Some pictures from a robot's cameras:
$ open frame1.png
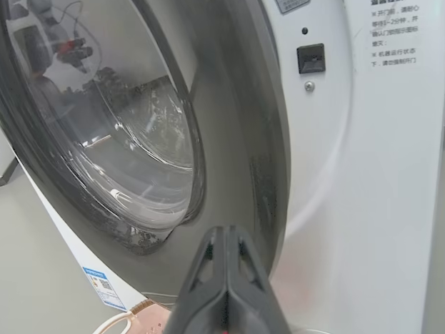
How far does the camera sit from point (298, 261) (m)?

0.408 m.

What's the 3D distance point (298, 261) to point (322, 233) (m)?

0.056 m.

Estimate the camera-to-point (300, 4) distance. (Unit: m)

0.301 m.

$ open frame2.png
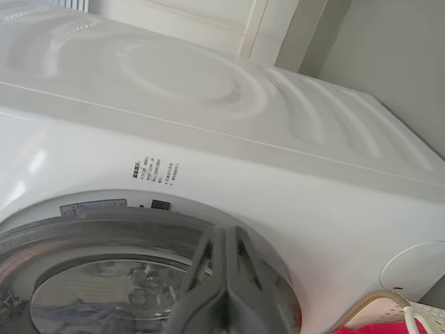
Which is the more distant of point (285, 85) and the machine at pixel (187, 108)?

Point (285, 85).

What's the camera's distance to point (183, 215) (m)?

0.402 m.

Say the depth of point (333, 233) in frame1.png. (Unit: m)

0.367 m.

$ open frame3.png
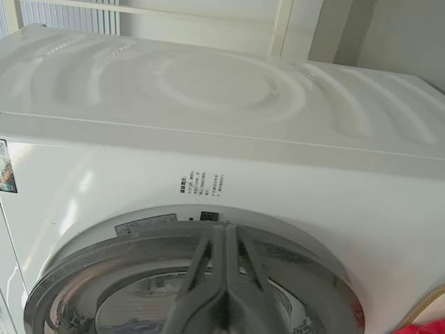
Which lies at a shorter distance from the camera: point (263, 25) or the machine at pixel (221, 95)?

The machine at pixel (221, 95).

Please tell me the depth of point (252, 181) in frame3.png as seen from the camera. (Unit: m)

0.411 m.

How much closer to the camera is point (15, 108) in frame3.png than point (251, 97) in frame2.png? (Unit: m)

0.173 m.

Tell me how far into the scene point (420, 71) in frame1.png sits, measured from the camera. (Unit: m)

0.266 m.

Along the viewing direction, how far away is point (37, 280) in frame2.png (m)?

0.440 m.

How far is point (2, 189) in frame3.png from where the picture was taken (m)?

0.411 m.

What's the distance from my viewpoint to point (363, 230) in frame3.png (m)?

0.449 m.

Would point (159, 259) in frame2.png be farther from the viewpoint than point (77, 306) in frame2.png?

No.

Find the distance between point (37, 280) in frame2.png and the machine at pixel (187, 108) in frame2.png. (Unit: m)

0.303 m.

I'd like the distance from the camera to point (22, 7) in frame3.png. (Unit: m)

1.286 m.

